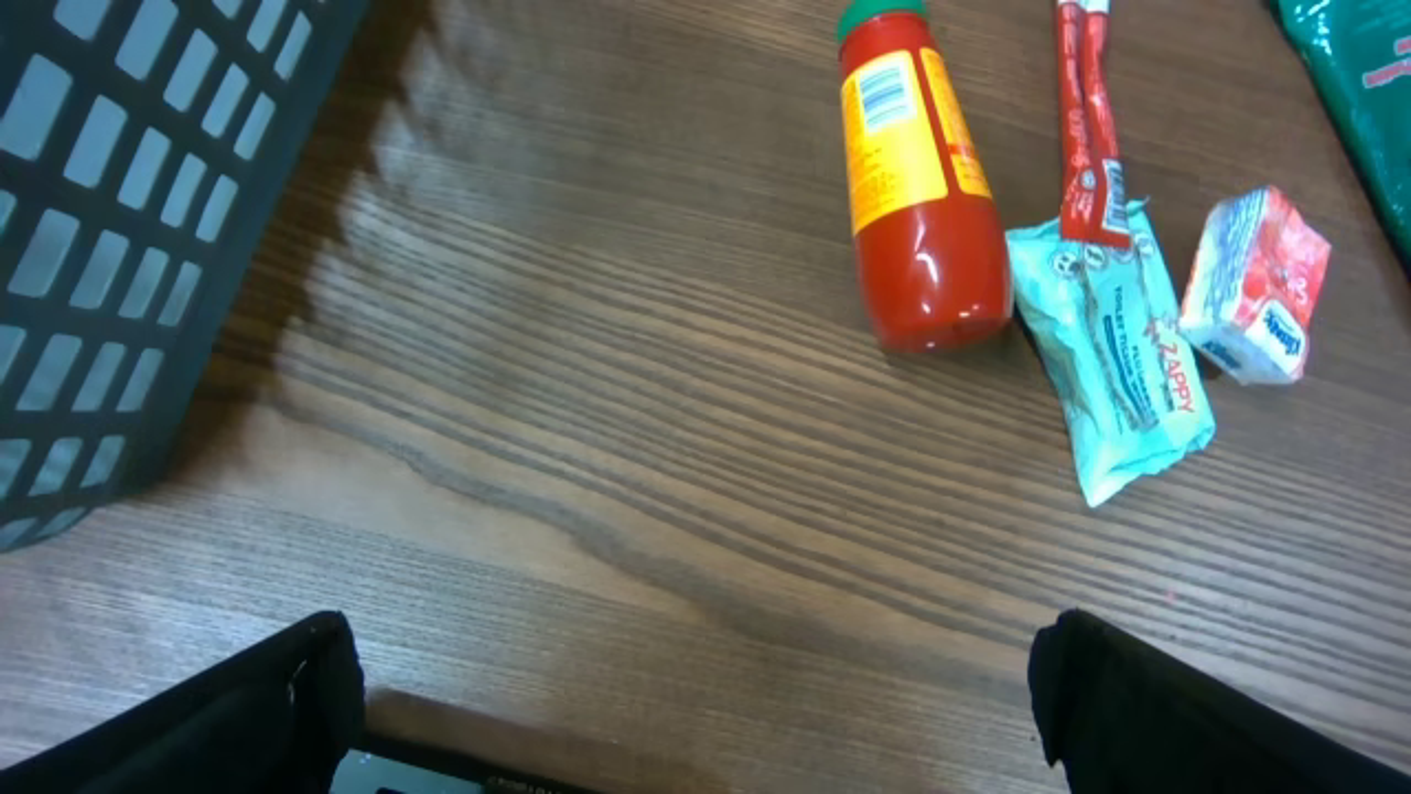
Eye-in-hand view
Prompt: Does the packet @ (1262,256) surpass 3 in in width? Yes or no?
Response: No

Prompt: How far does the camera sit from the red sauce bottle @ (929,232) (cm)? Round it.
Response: 28 cm

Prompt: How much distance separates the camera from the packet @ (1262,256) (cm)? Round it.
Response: 31 cm

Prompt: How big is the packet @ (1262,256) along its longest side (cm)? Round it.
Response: 8 cm

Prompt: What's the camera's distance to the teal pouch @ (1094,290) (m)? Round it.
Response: 0.31 m

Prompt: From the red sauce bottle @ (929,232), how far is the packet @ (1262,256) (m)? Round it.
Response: 0.15 m

